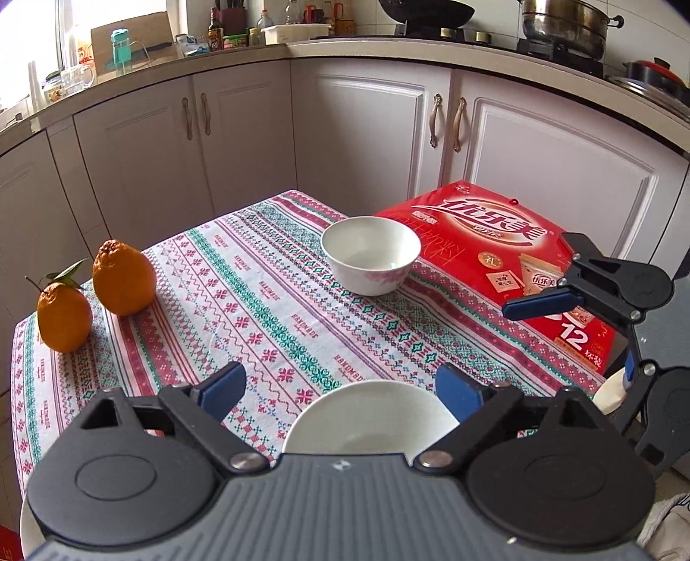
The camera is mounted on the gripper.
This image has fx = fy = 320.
camera to the spot at pixel x=533, y=235 distance pls
Use centimeters. A rough figure will do. About 50 centimetres.
Compute the depth difference, the spot at pixel x=162, y=94 minus the spot at pixel x=213, y=273. Use centimeters. A rough figure will do. About 31 centimetres.
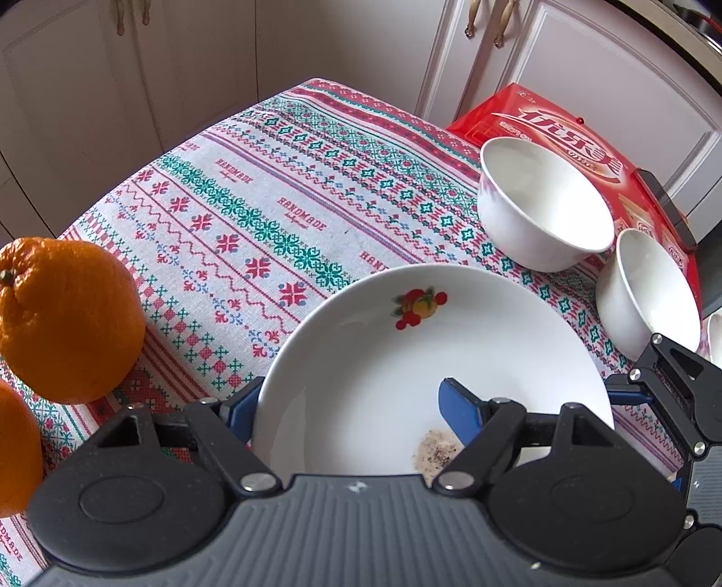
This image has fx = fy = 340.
camera to the spot at pixel x=378, y=161 distance pls
Use centimeters. A rough figure will do. About 26 centimetres.
Compute the depth difference, the spot at pixel x=152, y=256 minus the spot at pixel x=135, y=424. Use centimeters. A rough figure will do. About 11 centimetres.
